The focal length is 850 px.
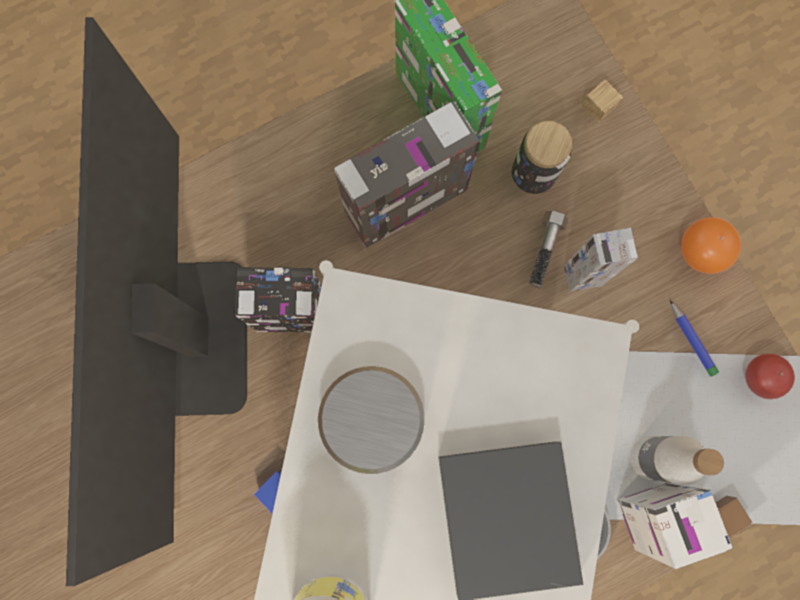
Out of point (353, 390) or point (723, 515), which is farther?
point (723, 515)

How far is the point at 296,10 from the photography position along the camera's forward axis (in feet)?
7.299

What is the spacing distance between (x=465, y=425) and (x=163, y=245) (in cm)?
55.4

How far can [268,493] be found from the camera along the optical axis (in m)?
1.146

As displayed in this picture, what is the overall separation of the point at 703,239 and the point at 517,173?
27.2 cm

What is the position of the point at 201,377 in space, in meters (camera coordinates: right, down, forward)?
(-0.281, 0.110, 1.204)

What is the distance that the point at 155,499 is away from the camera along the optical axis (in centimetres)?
102.3

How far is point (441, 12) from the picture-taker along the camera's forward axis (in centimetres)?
107.6

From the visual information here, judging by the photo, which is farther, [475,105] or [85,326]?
[475,105]

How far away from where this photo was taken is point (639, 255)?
1.243 m

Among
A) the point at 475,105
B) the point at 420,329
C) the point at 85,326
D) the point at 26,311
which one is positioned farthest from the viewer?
the point at 26,311

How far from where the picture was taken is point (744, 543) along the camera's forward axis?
200.2 cm

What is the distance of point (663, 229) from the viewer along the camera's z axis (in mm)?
1249

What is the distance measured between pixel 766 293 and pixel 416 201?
4.260 feet

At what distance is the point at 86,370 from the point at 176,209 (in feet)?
1.311

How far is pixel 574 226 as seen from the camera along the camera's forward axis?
4.100 ft

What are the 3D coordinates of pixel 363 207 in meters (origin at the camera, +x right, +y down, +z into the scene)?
(-0.045, -0.113, 1.040)

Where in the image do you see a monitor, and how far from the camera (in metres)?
[137, 325], 0.944 metres
